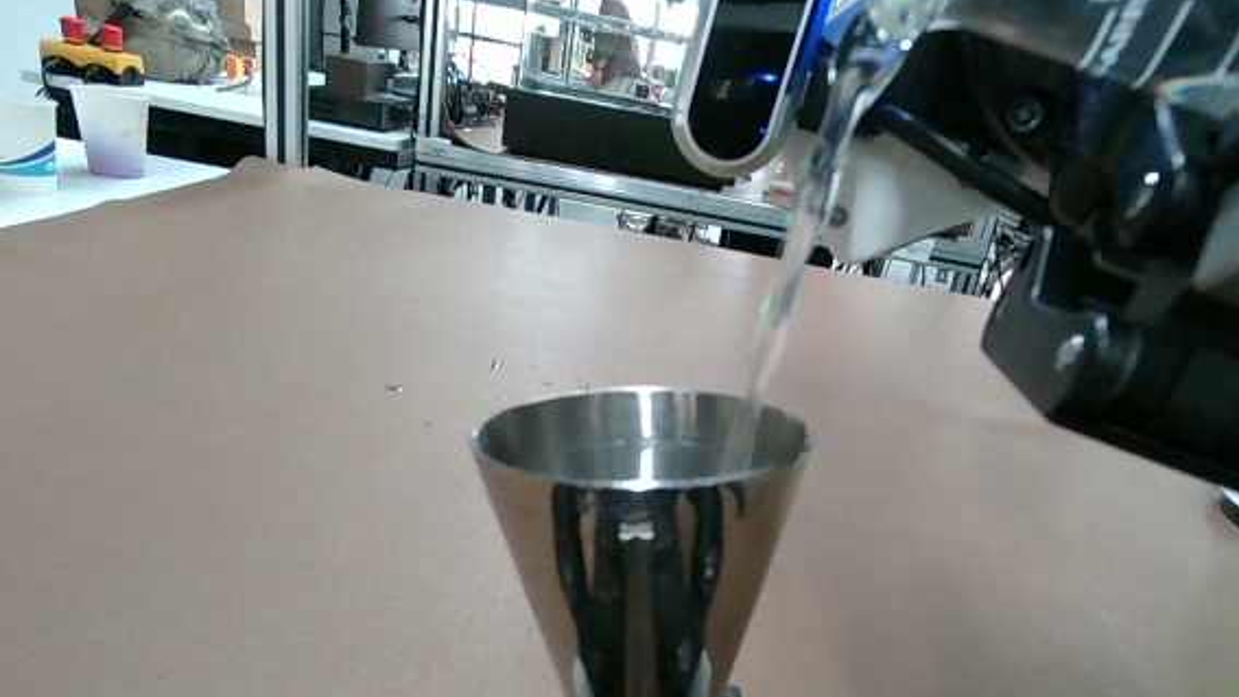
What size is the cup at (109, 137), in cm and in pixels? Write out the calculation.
Actual size ≈ 9.6 cm
Endpoints: (109, 86), (109, 175)
Apparent size = 175 − 86 = 89 px
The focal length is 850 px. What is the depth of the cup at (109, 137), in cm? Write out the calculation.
Distance = focal length × actual size ÷ apparent size = 850 × 9.6 ÷ 89 = 91.7 cm
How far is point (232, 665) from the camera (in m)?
0.288
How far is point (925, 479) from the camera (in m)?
0.557
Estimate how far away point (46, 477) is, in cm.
36.8
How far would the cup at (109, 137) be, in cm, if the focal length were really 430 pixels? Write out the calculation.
Distance = focal length × actual size ÷ apparent size = 430 × 9.6 ÷ 89 = 46.4 cm
